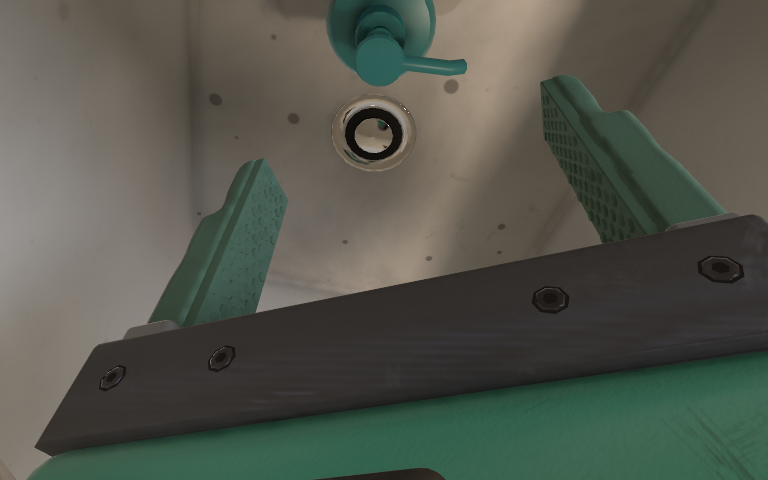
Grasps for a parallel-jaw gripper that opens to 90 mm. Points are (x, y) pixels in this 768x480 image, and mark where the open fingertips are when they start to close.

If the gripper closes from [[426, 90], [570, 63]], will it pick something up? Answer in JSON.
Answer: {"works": false, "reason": "slips"}

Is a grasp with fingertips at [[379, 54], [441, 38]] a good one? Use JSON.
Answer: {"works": false, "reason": "too_narrow"}

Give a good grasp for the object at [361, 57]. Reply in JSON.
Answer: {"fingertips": [[402, 0], [408, 74]]}

